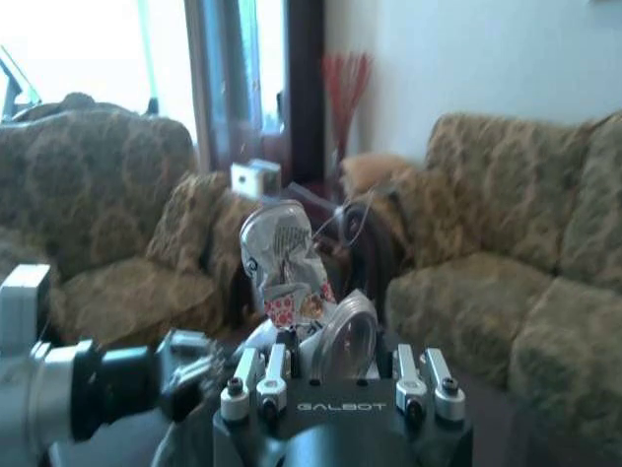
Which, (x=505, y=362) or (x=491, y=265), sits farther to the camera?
(x=491, y=265)

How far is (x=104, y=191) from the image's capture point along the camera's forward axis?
157.6 cm

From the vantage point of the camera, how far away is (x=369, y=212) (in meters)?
1.557

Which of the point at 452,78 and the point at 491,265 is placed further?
the point at 452,78

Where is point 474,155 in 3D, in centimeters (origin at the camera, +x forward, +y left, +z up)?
(171.6, -88.1, 31.6)

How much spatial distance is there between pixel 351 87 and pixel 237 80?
4.125ft

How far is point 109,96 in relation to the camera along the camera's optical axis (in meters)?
3.106

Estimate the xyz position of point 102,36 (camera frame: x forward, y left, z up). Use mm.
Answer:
(3035, 1967, 1387)

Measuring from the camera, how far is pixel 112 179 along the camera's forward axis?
1.599 m

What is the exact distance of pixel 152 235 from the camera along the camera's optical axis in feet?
5.666

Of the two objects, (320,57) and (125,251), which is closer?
(125,251)

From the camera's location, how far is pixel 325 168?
2993 millimetres

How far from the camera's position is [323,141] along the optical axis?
292.6 cm

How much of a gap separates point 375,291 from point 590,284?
3.063 ft

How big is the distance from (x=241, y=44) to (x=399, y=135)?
165.1 centimetres

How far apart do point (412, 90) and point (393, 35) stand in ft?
1.075

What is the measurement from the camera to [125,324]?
1193 millimetres

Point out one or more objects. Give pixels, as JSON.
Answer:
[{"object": "crushed clear bottle", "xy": [285, 265]}]
